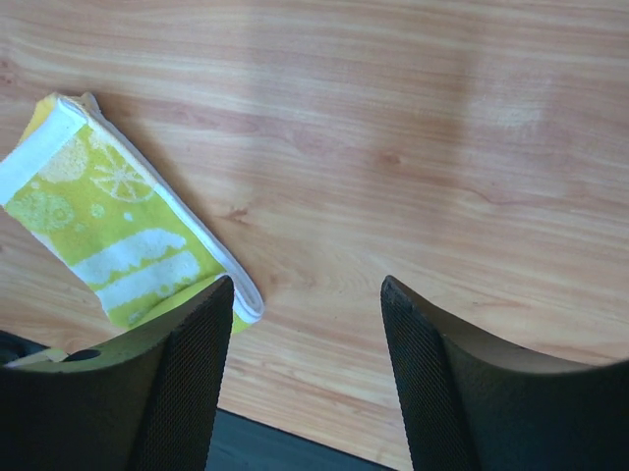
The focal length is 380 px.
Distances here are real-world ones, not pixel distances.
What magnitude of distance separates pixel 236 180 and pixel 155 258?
0.087 meters

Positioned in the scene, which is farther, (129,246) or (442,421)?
(129,246)

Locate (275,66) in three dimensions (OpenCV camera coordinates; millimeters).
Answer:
(-19, -93, 210)

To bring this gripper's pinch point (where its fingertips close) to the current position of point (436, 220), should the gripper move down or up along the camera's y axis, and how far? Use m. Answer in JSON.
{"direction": "up", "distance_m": 0.028}

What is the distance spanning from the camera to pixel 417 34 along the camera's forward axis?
0.184m

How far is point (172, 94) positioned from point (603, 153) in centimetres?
23.8

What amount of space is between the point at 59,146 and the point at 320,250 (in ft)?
0.615

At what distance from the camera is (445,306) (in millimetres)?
241

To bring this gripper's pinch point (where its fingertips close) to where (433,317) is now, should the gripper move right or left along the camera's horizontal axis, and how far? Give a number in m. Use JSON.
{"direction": "right", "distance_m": 0.034}

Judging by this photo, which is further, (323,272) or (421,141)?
(323,272)

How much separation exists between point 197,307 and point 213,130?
15.7cm

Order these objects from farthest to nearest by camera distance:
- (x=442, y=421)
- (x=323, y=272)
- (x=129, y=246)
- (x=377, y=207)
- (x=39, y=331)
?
(x=39, y=331) > (x=129, y=246) > (x=323, y=272) > (x=377, y=207) > (x=442, y=421)

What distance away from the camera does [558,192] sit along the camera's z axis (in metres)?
0.194

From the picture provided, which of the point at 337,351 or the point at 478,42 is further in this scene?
the point at 337,351

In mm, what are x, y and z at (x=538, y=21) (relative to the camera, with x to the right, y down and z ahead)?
(102, -95, 168)

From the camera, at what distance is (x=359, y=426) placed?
1.019 ft

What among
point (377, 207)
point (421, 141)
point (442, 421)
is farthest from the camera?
point (377, 207)

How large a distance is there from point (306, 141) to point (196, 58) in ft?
0.265

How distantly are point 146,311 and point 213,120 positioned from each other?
0.158 meters

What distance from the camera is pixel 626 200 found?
7.35 inches

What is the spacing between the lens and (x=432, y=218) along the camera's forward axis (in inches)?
8.65

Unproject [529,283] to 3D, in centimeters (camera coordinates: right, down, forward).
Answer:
(12.7, 2.9, 21.9)

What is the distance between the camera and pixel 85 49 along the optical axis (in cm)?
23.9

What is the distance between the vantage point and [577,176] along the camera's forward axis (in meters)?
0.189

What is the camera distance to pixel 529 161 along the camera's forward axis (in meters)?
0.192

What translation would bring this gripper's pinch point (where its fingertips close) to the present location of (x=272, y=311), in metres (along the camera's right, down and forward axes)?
(-0.027, 0.038, 0.136)

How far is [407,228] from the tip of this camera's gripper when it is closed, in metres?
0.100
